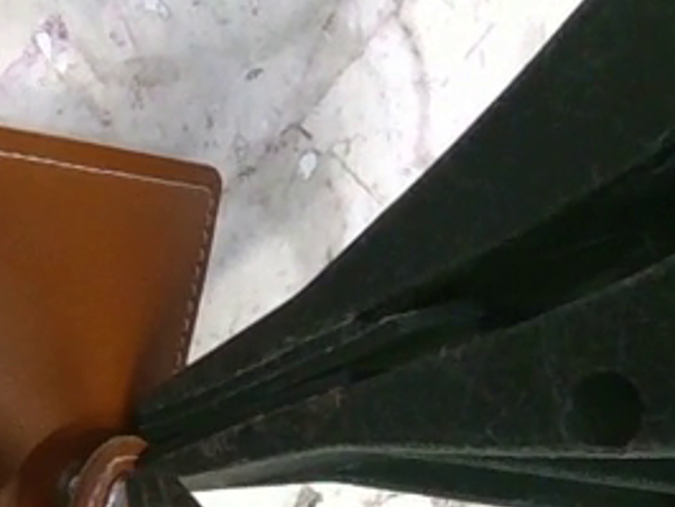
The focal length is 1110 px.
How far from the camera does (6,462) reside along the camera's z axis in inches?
6.07

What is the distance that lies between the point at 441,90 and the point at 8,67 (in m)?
0.136

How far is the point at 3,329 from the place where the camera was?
0.150m

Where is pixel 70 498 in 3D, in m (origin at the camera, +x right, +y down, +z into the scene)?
(-0.040, 0.037, 0.162)

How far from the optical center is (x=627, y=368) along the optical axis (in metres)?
0.114

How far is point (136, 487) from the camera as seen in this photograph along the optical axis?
0.133 meters

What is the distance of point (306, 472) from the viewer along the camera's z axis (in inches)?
6.46

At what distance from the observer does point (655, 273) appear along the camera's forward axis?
11.1 cm

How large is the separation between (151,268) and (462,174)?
5.9 cm

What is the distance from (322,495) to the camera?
0.862 ft

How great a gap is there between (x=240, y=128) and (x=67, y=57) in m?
0.048

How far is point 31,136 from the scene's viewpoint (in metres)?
0.148

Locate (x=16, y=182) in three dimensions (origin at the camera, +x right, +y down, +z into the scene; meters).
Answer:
(-0.043, -0.010, 0.147)

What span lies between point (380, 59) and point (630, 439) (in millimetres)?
149

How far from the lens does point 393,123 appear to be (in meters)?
0.261

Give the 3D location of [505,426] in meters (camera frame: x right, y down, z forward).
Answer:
(0.017, 0.019, 0.126)

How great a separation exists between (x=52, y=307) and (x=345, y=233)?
10.4cm
